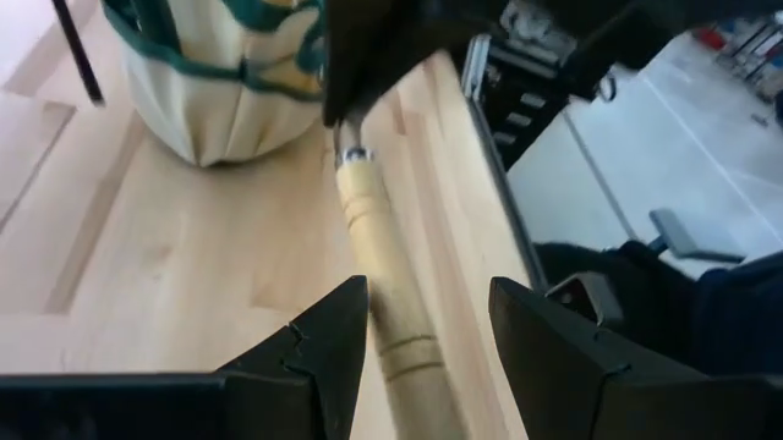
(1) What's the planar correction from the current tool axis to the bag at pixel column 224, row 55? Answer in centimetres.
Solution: left: 10.5 and up: 6.9
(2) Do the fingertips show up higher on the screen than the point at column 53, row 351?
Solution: yes
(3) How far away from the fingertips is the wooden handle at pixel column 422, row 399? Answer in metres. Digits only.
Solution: 0.027
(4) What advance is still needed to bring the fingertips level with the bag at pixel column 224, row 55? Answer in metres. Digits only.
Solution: 0.139
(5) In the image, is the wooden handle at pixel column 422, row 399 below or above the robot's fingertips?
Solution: below
